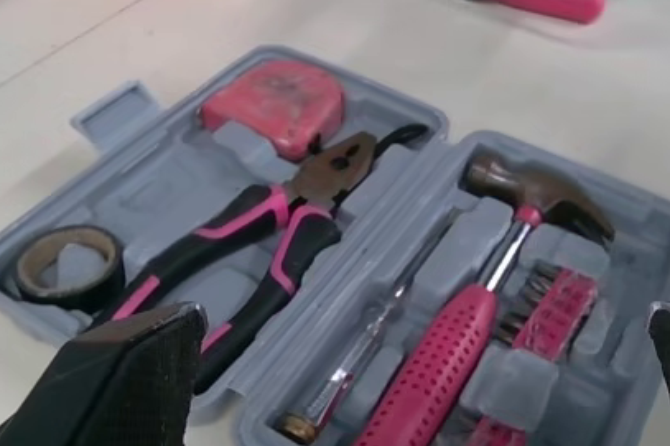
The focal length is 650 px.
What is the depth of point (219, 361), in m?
0.240
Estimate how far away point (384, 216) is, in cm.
28.7
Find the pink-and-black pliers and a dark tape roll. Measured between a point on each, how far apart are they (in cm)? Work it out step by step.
Pink-and-black pliers: pixel (295, 208), depth ≈ 29.5 cm
Dark tape roll: pixel (91, 295), depth ≈ 25.5 cm
Offset in the image plane ≈ 8.5 cm
Depth offset = 29.5 − 25.5 = 4.0 cm
Total distance = √(offset in the image plane² + depth offset²) = √(8.5² + 4.0²) = 9.4 cm
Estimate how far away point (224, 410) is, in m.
0.240
